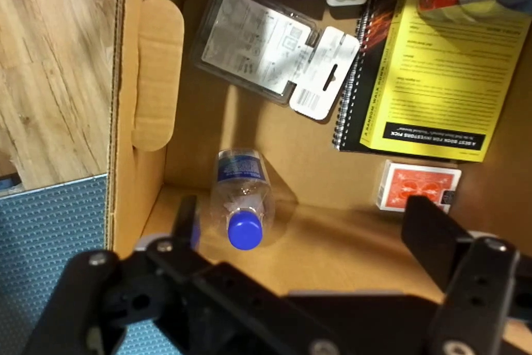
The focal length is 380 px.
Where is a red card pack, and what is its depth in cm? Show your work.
Position in the image: (421, 186)
Edges: (380, 185), (452, 193)
Size in the image = √((452 − 380)² + (193 − 185)²) = 72 px
Real size ≈ 9.4 cm
Depth = focal length × real size ÷ size in the image = 380 × 9.4 ÷ 72 = 49.6 cm
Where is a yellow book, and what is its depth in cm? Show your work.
Position in the image: (447, 91)
Edges: (380, 63), (504, 97)
Size in the image = √((504 − 380)² + (97 − 63)²) = 129 px
Real size ≈ 14.6 cm
Depth = focal length × real size ÷ size in the image = 380 × 14.6 ÷ 129 = 43.0 cm
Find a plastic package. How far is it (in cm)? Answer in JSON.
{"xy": [256, 43], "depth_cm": 42.7}
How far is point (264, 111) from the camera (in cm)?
47.5
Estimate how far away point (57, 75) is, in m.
1.312
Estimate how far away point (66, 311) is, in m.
0.088
